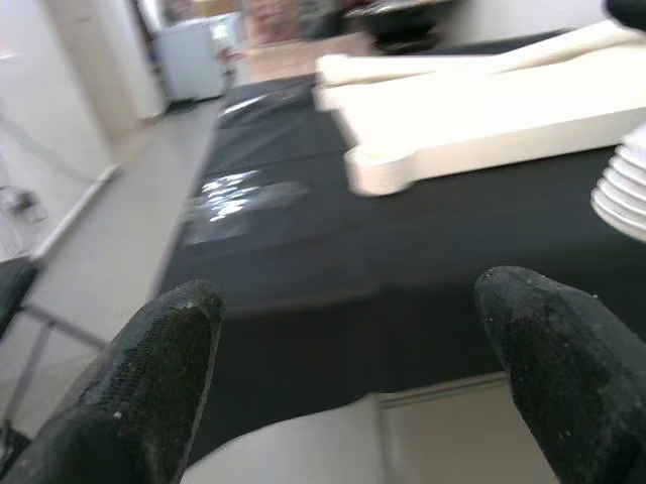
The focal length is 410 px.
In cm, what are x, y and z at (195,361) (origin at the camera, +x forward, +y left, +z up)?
(8.0, 2.5, -2.3)

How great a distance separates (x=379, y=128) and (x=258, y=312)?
31.2 cm

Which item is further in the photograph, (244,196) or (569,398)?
(244,196)

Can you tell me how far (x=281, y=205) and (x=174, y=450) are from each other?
1.249 ft

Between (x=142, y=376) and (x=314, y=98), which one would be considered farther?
(x=314, y=98)

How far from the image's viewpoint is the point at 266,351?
315 millimetres

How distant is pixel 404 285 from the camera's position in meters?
0.31

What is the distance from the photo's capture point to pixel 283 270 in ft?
1.12

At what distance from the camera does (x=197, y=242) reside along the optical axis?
396mm

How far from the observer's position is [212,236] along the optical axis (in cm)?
40.4

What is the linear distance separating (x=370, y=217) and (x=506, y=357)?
1.037 ft

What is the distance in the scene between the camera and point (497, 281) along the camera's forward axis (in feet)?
0.31

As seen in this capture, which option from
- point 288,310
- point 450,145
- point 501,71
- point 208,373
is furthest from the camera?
point 501,71

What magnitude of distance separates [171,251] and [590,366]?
0.38 m

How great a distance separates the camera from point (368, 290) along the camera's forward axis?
1.022 ft

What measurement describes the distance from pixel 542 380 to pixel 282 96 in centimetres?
87.7

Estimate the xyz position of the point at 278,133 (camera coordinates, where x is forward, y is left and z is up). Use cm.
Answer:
(66.4, 7.6, 17.7)

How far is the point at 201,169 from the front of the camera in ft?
1.86

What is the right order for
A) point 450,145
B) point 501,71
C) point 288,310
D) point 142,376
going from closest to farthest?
point 142,376, point 288,310, point 450,145, point 501,71

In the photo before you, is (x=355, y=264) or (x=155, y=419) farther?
(x=355, y=264)

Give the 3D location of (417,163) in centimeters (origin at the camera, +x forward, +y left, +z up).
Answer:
(42.0, -9.3, 8.1)

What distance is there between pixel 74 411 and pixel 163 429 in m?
0.01

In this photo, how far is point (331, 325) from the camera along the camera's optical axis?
312 mm
